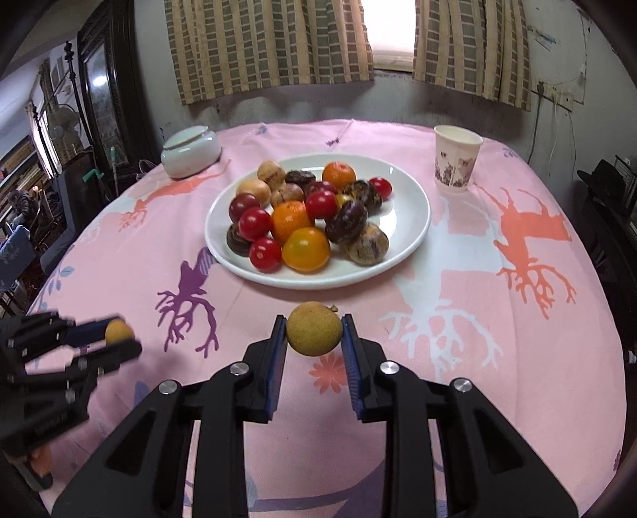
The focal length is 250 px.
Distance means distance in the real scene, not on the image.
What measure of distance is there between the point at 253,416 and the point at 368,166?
0.34 meters

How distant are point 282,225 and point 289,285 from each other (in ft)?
0.23

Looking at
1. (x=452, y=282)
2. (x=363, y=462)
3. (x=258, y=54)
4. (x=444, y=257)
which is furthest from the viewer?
(x=258, y=54)

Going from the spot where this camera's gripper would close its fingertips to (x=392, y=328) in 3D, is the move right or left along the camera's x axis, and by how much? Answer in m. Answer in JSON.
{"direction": "right", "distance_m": 0.060}

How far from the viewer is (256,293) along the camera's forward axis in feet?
0.73

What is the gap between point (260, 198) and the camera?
29.7 cm

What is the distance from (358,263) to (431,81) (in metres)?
0.82

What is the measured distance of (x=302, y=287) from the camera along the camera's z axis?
0.605 feet

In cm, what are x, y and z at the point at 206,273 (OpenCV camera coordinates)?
(-11.7, 1.4, 24.5)

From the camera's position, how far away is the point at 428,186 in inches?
12.41

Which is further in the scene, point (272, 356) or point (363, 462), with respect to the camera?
point (363, 462)

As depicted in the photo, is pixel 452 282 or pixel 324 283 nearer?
pixel 324 283

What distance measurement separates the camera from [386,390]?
7.0cm

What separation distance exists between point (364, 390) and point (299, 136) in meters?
0.53

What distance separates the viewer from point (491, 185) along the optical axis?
0.992ft

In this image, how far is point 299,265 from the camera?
0.21m

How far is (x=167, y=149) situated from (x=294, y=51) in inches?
22.73

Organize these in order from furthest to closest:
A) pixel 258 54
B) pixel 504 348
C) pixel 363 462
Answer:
pixel 258 54 > pixel 504 348 > pixel 363 462

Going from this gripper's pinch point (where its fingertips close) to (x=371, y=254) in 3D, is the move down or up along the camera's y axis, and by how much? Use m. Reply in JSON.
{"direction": "up", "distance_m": 0.041}

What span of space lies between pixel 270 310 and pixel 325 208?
103 mm

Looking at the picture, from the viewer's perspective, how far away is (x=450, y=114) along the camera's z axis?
743mm

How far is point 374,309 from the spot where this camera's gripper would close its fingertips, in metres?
0.09

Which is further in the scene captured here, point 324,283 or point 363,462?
point 324,283

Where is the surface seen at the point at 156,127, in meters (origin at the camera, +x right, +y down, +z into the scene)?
(-0.999, -0.834, 1.132)

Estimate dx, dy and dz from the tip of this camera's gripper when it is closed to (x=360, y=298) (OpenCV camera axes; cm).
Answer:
(3.8, -0.3, 7.9)

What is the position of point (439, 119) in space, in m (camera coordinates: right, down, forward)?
(0.501, -0.566, 0.778)

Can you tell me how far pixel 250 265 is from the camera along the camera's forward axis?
0.23m
